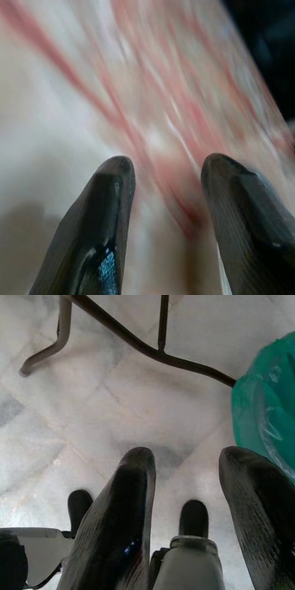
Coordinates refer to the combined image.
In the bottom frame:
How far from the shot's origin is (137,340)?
50.0 cm

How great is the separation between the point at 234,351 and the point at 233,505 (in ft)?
2.182

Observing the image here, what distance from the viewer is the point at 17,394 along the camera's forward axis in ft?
2.474

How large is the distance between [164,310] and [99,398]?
11.26 inches

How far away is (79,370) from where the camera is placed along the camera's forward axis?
0.727 meters

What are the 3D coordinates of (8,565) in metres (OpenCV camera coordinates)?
(-0.183, 0.162, 0.332)

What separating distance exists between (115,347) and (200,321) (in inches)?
9.92

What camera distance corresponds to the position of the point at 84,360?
2.389 feet

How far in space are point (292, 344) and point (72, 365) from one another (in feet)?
1.909

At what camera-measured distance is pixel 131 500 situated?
63mm

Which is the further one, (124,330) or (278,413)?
(124,330)

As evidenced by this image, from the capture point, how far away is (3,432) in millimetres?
744

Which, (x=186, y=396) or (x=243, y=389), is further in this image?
(x=186, y=396)

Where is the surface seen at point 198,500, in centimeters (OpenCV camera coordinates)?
(13.0, 14.7, 62.3)

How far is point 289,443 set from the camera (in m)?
0.351

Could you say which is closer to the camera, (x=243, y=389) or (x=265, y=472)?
(x=265, y=472)

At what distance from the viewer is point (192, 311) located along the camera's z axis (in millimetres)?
695

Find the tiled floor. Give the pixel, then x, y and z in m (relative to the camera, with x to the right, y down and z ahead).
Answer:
[32, 418], at (-0.335, -0.071, 0.732)
